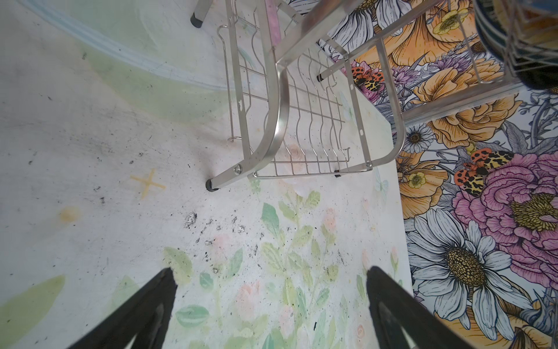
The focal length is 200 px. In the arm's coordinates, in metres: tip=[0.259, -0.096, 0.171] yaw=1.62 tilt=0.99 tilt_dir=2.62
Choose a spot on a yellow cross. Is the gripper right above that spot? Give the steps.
Yellow cross: pixel (148, 184)
Going straight down, the gripper lands at: (174, 257)
Gap right in the image ≈ -0.037 m
Gap up in the image ≈ 0.068 m
Image right, in the arm's axes = (cos(yaw), sin(yaw)) = (cos(1.62), sin(1.62)) = (-0.049, 0.999)
Image up, in the arm's axes = (-sin(yaw), cos(yaw)) = (-0.999, -0.049)
Move = gap right × image right + gap up × image up = -0.037 × (-0.049, 0.999) + 0.068 × (-0.999, -0.049) = (-0.066, -0.040) m
Target = tip + move = (0.259, -0.096) + (-0.066, -0.040) = (0.193, -0.136) m
Length of the move = √((-0.066)² + (-0.040)²) = 0.077 m
Lined up (within 0.02 m)? 0.077 ≥ 0.02, so no
